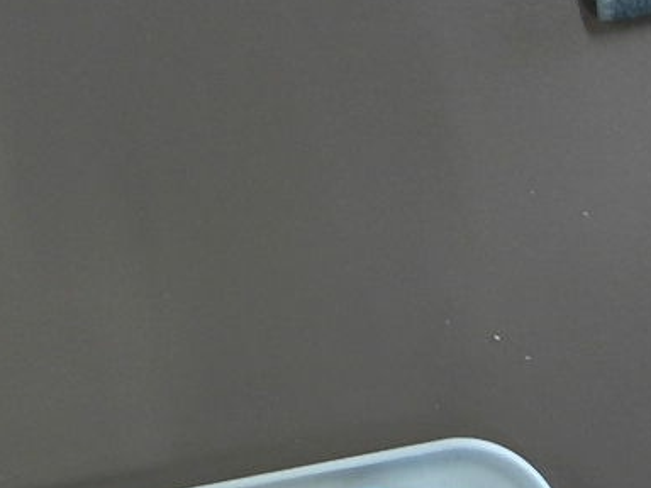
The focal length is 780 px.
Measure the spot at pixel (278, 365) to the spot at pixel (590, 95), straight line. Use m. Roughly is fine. ~0.15 m
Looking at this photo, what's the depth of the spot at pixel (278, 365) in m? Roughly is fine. ~0.30 m
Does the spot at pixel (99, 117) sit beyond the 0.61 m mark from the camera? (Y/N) N
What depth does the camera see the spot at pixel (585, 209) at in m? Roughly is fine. ~0.27 m
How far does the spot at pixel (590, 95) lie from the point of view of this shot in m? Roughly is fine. ~0.27 m
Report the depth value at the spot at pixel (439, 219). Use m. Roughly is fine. ~0.29 m
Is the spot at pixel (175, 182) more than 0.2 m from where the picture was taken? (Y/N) Y
